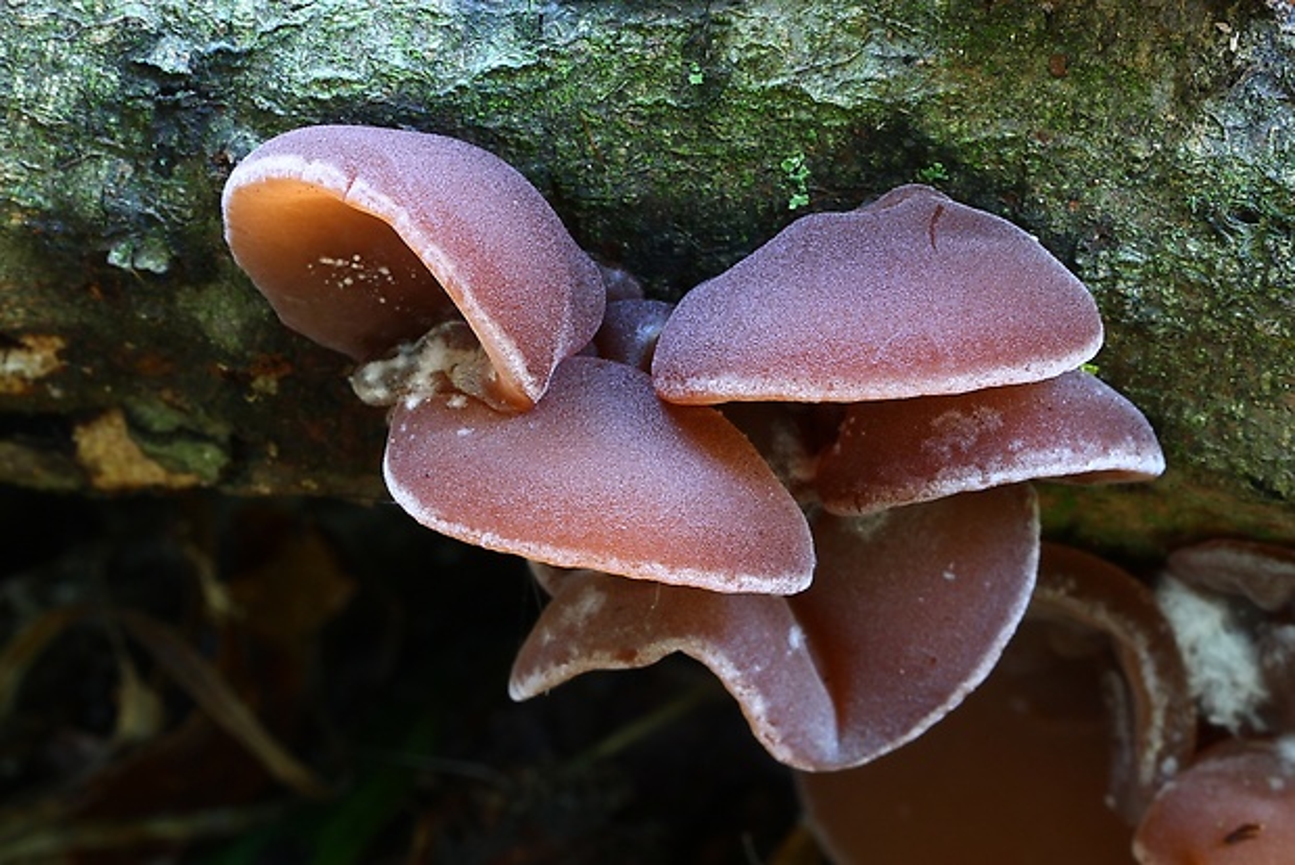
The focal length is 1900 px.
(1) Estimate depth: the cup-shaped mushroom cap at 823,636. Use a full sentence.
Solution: The cup-shaped mushroom cap at 823,636 is at a depth of 18.8 cm.
